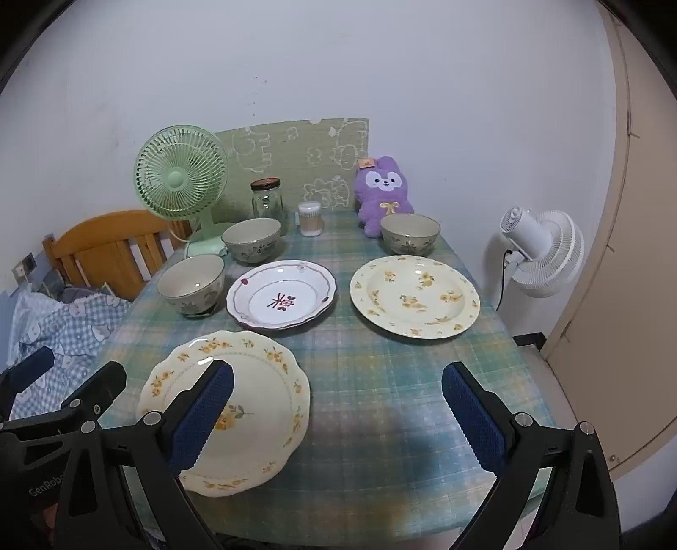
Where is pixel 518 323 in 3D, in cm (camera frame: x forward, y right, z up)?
(106.3, 90.8, -16.7)

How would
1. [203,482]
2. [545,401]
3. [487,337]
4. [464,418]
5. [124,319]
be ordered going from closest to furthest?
1. [464,418]
2. [203,482]
3. [545,401]
4. [487,337]
5. [124,319]

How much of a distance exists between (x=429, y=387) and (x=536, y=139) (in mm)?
859

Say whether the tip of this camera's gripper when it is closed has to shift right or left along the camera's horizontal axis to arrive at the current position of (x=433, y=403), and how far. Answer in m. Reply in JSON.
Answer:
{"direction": "right", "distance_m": 0.112}

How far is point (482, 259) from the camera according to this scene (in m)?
0.832

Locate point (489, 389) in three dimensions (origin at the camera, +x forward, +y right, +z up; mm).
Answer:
(273, 193, -125)

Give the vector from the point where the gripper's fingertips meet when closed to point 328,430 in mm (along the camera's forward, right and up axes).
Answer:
(123, -10, -115)

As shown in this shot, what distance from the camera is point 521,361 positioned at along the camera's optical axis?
30.0 centimetres

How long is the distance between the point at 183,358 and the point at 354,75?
0.710m

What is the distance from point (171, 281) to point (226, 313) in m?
0.117

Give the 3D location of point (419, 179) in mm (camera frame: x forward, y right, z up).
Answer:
(670, 236, 315)

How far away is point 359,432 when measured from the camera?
0.816 feet

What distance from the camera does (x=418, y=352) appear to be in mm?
333

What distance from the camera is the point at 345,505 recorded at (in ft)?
0.599

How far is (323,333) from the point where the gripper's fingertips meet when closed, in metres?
0.242

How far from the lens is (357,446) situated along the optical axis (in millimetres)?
235

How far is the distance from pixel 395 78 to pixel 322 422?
0.750 m

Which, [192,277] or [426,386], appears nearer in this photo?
[426,386]

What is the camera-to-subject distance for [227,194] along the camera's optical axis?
2.230ft

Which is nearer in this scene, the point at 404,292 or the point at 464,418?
the point at 464,418

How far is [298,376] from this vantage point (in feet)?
0.896

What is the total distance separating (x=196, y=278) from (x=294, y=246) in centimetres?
24.2

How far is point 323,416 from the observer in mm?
267

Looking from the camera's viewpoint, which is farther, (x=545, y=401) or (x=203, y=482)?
(x=545, y=401)

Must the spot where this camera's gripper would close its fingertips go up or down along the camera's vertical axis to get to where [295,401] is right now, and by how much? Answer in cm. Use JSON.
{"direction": "down", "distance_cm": 8.1}

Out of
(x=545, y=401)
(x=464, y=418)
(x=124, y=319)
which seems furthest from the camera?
(x=124, y=319)

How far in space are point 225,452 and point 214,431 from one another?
31 mm
